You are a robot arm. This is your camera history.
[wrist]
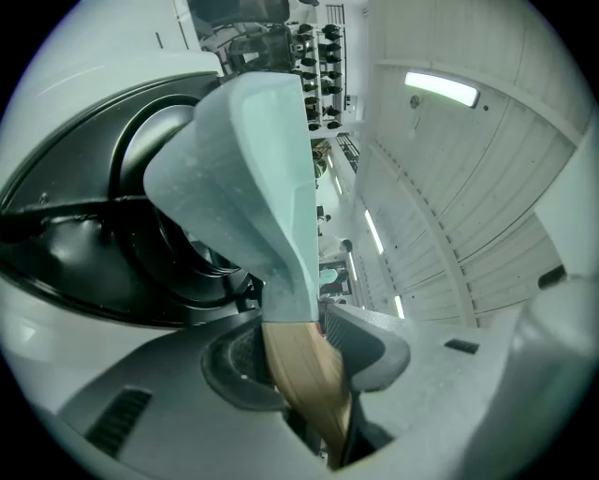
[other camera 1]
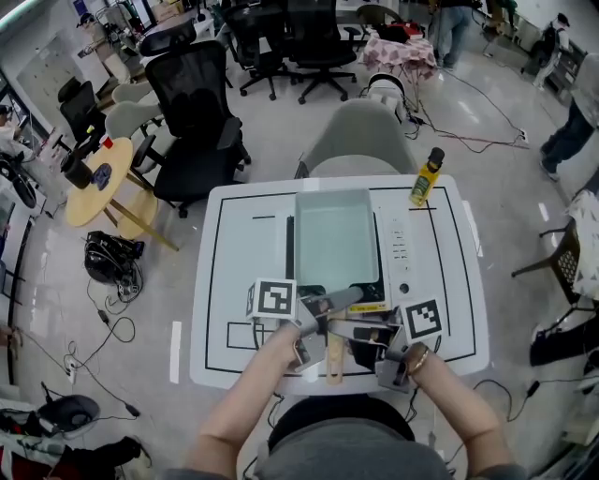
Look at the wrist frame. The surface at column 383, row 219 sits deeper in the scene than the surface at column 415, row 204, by 4.7 feet.
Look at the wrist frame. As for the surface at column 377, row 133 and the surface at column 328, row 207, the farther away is the surface at column 328, row 207.
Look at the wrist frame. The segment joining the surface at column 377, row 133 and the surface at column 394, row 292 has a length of 12.9 feet.
